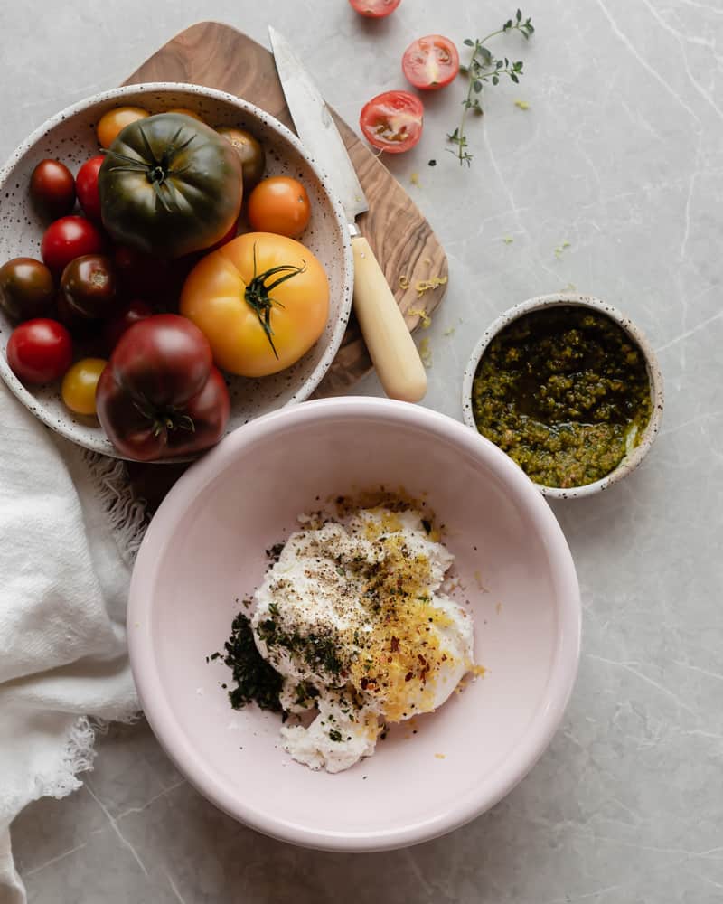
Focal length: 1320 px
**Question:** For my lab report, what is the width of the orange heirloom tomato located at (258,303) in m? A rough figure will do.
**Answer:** The orange heirloom tomato located at (258,303) measures 0.07 m across.

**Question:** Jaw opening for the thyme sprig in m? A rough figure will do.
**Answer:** In reality, the thyme sprig is 0.03 m wide.

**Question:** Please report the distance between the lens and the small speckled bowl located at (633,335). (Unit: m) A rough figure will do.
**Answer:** The distance from the camera to the small speckled bowl located at (633,335) comes out to 0.74 m.

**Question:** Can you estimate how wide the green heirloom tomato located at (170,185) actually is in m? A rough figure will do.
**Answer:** Edge to edge, the green heirloom tomato located at (170,185) spans 0.07 m.

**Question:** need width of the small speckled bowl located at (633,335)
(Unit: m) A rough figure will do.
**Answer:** Edge to edge, the small speckled bowl located at (633,335) spans 0.11 m.

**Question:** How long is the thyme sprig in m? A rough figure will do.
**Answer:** Based on the photo, the length of the thyme sprig is estimated at 0.09 m.

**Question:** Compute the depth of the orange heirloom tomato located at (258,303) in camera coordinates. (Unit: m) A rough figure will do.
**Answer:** The orange heirloom tomato located at (258,303) has a depth from the camera of 0.68 m.

